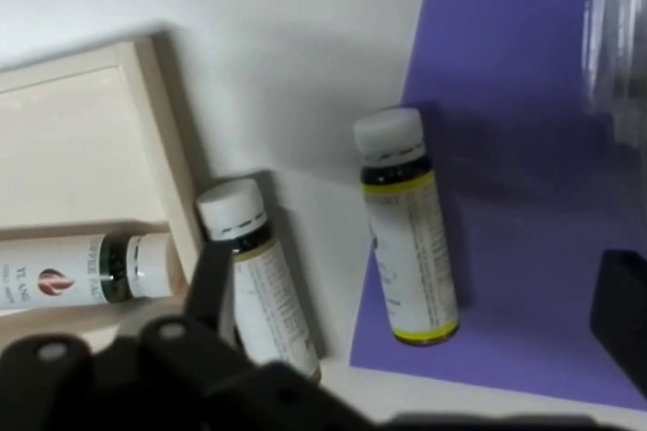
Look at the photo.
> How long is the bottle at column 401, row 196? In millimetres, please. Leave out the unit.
80
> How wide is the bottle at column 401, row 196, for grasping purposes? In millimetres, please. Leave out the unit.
23
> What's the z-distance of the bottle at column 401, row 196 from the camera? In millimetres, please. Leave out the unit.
214
